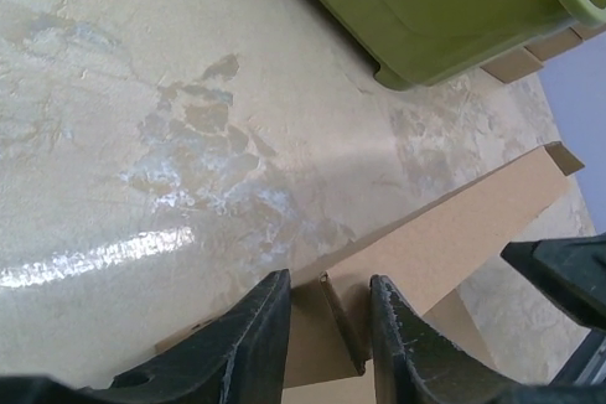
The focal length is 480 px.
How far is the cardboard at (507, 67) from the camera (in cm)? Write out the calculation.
Actual size ≈ 5.2 cm
Edge pixels: (491, 75), (534, 56)
Size in pixels = √((534 − 491)² + (75 − 56)²) = 47 px
Depth = focal length × actual size ÷ size in pixels = 480 × 5.2 ÷ 47 = 53.1 cm
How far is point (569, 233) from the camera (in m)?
0.619
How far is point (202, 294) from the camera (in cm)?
25.0
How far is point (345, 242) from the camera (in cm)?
33.2
